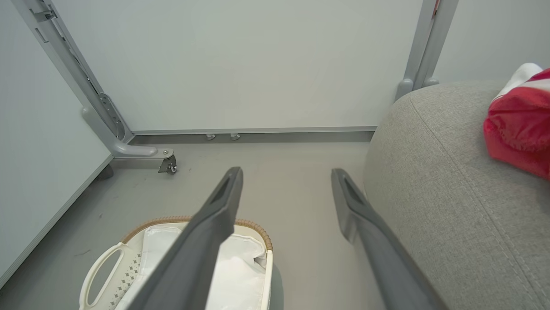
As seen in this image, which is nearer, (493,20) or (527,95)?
(527,95)

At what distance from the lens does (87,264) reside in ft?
1.80

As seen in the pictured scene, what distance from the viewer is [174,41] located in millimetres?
610

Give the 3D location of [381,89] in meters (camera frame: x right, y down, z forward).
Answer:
(0.310, -0.190, 0.637)

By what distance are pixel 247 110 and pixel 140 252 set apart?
0.48m

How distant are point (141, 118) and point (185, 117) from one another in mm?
171

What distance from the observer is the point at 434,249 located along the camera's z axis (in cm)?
23.0

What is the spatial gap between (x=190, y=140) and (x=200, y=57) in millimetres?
366

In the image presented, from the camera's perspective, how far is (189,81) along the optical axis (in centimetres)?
68.7

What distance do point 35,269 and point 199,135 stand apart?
615mm

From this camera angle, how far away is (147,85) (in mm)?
709

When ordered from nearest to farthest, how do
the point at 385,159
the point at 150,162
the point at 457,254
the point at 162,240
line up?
the point at 457,254 → the point at 385,159 → the point at 162,240 → the point at 150,162

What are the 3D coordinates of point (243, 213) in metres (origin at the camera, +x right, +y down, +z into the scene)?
(-0.086, 0.160, 0.609)

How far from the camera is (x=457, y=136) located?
0.873ft

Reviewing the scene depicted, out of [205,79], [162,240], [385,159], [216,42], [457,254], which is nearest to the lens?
[457,254]

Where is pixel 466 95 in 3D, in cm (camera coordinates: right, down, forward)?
(27.8, -8.6, 31.0)

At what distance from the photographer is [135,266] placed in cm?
43.3

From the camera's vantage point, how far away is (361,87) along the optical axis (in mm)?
642

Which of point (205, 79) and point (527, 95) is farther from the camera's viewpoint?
point (205, 79)

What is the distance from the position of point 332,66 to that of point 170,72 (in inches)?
18.85

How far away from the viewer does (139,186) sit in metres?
0.74

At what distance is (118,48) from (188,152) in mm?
384
